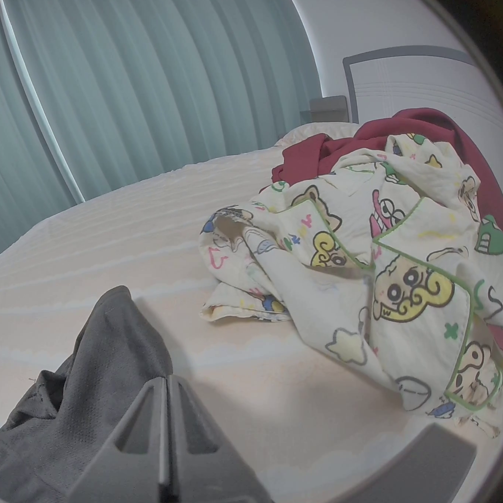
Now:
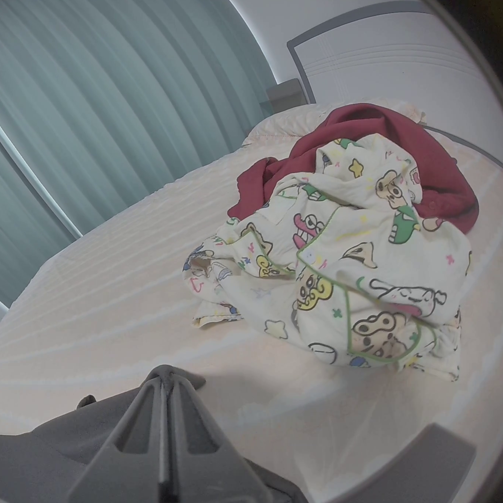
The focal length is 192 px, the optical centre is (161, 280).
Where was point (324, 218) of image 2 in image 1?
[406, 206]
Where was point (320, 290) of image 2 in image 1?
[433, 290]
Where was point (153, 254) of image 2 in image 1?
[158, 223]
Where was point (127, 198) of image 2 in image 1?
[141, 174]
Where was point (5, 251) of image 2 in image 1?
[3, 203]
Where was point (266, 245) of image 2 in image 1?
[332, 219]
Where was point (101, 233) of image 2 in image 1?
[104, 200]
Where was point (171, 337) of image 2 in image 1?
[162, 327]
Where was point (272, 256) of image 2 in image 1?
[339, 236]
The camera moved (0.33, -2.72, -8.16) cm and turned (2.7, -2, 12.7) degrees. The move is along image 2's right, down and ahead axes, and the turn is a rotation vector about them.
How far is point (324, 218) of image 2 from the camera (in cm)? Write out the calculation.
Same point in image 1: (406, 206)
Lens distortion: too large to triangulate
Depth ≈ 14.6 cm
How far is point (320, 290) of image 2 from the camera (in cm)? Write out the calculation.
Same point in image 1: (433, 290)
Lens distortion: too large to triangulate
Depth ≈ 11.4 cm
